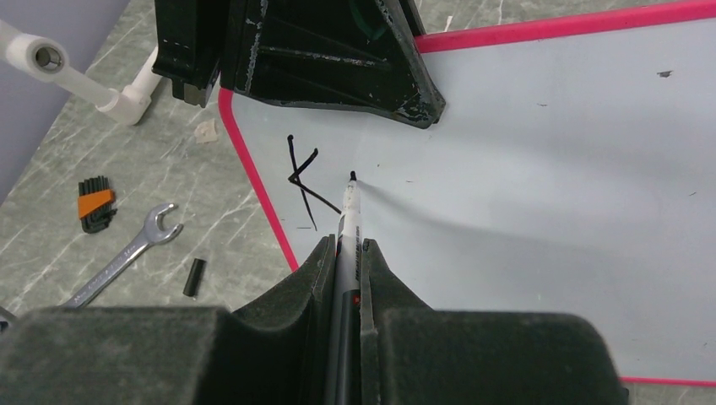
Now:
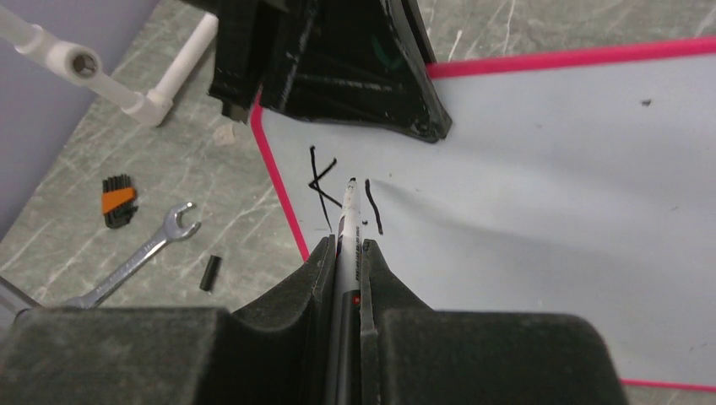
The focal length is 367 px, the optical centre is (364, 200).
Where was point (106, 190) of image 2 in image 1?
[83, 193]
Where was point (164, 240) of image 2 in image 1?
[145, 243]
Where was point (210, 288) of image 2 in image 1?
[195, 294]
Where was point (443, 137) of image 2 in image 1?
[436, 120]
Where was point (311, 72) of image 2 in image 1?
[279, 44]
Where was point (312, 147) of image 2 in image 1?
[290, 136]
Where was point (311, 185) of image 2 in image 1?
[292, 179]
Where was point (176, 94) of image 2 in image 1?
[154, 90]
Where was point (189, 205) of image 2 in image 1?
[170, 206]
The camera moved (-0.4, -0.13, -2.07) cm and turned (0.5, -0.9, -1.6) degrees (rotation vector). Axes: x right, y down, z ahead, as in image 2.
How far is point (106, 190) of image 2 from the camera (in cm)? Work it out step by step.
Same point in image 1: (83, 193)
Lens distortion: small
With the camera's turn undone = (83, 193) rotated by (-0.5, 0.9, 1.6) degrees = (92, 189)
Disparity in x = 92 − 106 = -14 px
Pixels from centre = 92 − 364 = -272 px
Depth = (focal length × move right − pixels from centre × move ahead) ÷ disparity = (367 × (-0.4) − (-272) × (-2.07)) ÷ (-14) = (-146.8 − 563.04) ÷ (-14) = -709.84 ÷ (-14) = 50.7 cm
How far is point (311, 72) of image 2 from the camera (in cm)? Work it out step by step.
Same point in image 1: (279, 44)
Lens distortion: small
With the camera's turn undone = (279, 44) rotated by (-0.5, 0.9, 1.6) degrees = (290, 46)
Disparity in y = 46 − 72 = -26 px
Pixels from centre = 46 − 200 = -154 px
Depth = (focal length × move down − pixels from centre × move ahead) ÷ disparity = (367 × (-0.13) − (-154) × (-2.07)) ÷ (-26) = (-47.71 − 318.78) ÷ (-26) = -366.49 ÷ (-26) = 14.1 cm
